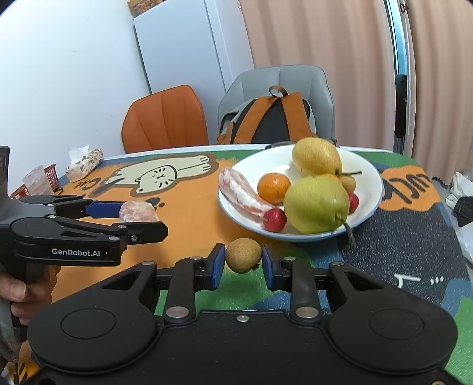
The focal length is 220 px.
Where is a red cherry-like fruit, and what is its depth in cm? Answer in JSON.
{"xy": [275, 220], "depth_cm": 22.7}
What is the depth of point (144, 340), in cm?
4.2
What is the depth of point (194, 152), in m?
0.523
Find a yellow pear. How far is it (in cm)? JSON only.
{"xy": [316, 155], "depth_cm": 27.4}
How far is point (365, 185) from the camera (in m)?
0.244
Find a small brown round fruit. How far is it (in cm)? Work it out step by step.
Location: (243, 255)
Endpoints: (235, 239), (251, 270)
Apparent size = sqrt((251 - 235)^2 + (270 - 239)^2) = 35 px
Actual size: about 2.2 cm
Depth = focal length * actual size / apparent size = 220 * 2.2 / 35 = 13.8 cm
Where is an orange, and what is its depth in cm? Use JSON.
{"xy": [273, 184], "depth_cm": 26.5}
